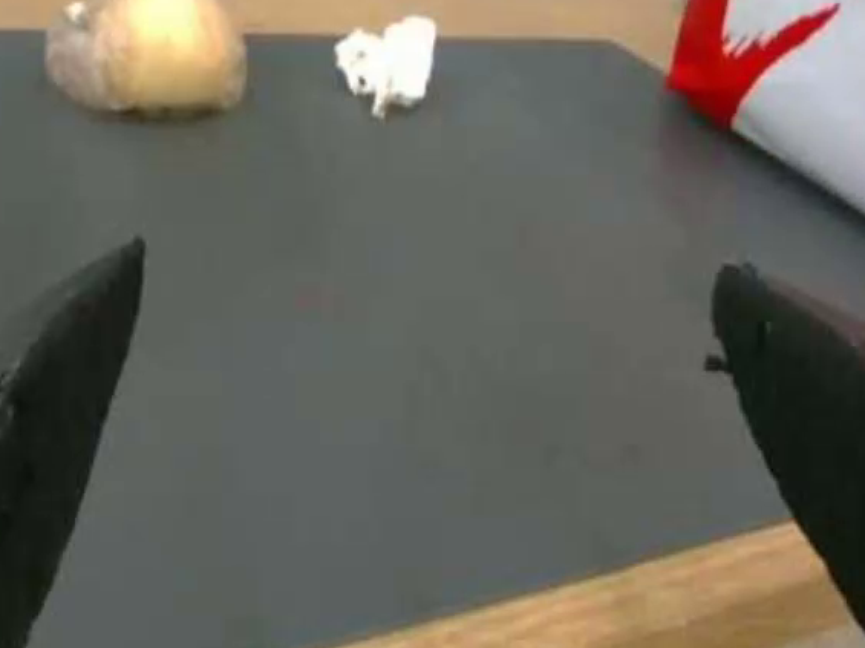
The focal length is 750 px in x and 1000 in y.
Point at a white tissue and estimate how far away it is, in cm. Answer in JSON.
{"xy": [386, 68], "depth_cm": 43.3}
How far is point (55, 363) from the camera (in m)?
0.10
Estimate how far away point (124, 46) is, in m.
0.37
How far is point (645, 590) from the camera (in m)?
0.20
